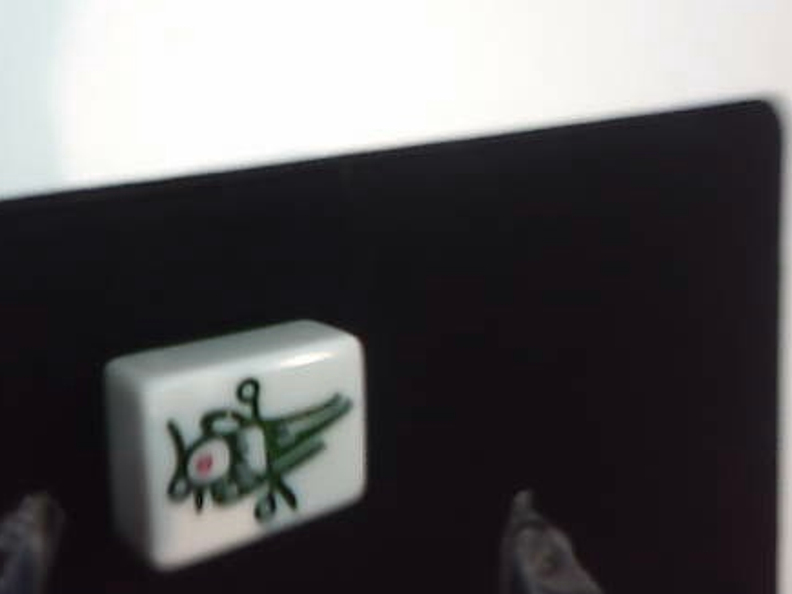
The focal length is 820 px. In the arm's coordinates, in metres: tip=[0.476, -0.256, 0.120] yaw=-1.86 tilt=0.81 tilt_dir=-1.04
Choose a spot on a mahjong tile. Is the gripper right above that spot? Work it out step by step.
Mahjong tile: pixel (239, 441)
Going straight down, the gripper lands at: (113, 440)
Offset right in the image ≈ 0.020 m
Offset up in the image ≈ 0.000 m
Image right, in the arm's axes = (cos(yaw), sin(yaw)) = (cos(-1.86), sin(-1.86)) = (-0.285, -0.958)
Image up, in the arm's axes = (-sin(yaw), cos(yaw)) = (0.958, -0.285)
Move = offset right × image right + offset up × image up = 0.020 × (-0.285, -0.958) + 0.000 × (0.958, -0.285) = (-0.006, -0.019) m
New position = tip + move = (0.476, -0.256) + (-0.006, -0.019) = (0.470, -0.275) m
Distance to move = √((-0.006)² + (-0.019)²) = 0.01992 m
Lined up (within 0.02 m)? 0.01992 < 0.02, so yes
